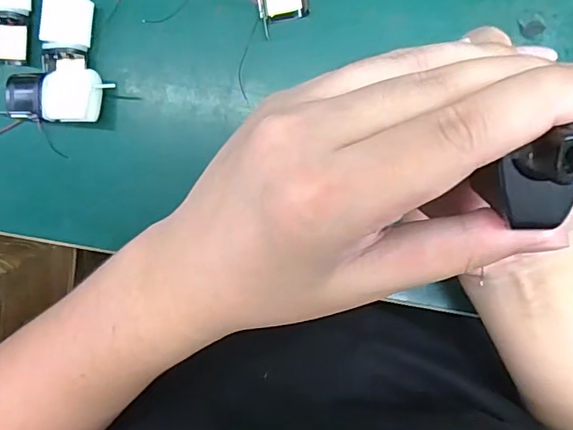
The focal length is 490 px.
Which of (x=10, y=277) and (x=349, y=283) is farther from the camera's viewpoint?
(x=10, y=277)

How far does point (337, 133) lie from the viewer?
15.0cm

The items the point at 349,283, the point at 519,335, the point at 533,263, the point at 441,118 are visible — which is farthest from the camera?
the point at 519,335

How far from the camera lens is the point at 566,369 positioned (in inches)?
12.15

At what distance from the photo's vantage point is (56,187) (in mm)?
375

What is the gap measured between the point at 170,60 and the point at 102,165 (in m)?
0.10

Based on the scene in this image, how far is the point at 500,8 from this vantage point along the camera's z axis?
364 mm

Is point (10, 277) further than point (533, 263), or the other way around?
point (10, 277)

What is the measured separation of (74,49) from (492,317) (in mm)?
334

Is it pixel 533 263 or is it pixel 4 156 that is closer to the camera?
pixel 533 263

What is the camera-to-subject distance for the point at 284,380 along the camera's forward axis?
0.972ft

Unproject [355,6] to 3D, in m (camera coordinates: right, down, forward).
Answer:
(0.048, -0.150, 0.360)

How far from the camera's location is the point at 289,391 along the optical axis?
29.3cm

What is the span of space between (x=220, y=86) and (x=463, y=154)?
0.26m

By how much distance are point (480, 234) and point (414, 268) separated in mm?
23

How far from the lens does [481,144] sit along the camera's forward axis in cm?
14.0

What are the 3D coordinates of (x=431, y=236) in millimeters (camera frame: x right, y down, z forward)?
(48, 7, 175)

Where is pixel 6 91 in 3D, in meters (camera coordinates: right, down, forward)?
(-0.217, -0.096, 0.355)

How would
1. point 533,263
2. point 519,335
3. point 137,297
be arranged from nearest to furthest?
point 137,297
point 533,263
point 519,335

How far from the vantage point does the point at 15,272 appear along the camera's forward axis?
395mm

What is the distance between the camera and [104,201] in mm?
377

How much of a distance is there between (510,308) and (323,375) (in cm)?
11.1
